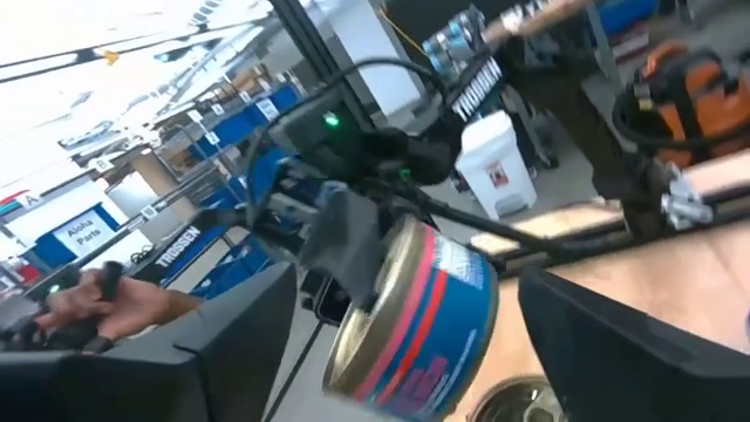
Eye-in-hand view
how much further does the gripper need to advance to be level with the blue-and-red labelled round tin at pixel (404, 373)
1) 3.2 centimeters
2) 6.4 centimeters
1
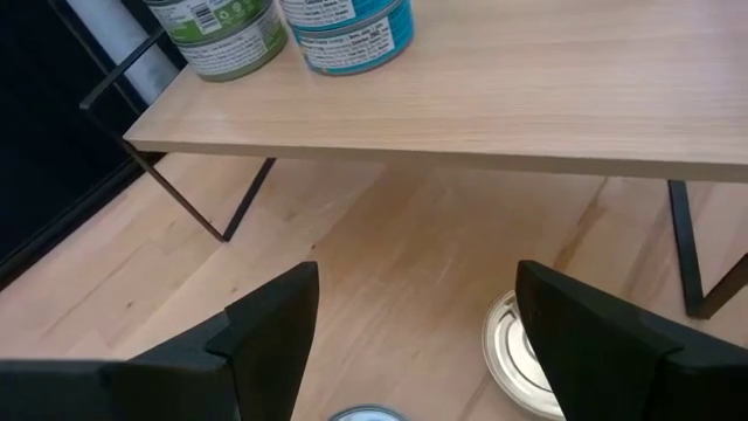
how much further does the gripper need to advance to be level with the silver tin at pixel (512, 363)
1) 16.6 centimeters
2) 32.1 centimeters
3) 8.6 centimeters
3
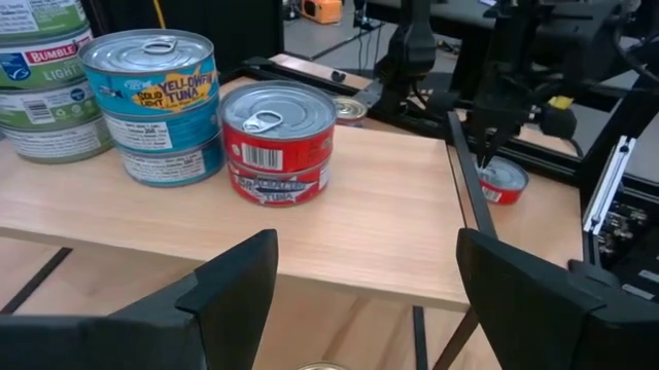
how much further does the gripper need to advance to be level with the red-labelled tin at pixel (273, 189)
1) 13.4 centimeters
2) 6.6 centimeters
1
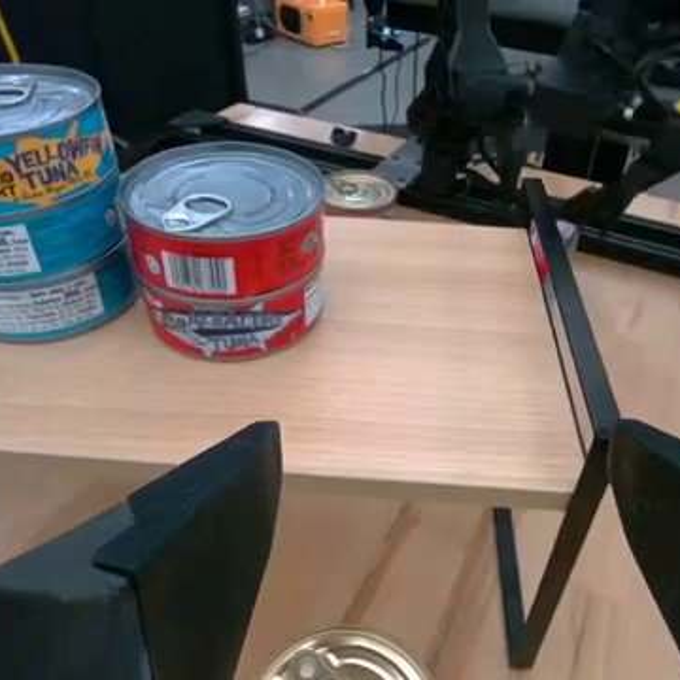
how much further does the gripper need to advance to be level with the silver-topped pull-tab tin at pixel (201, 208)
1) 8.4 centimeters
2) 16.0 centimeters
2
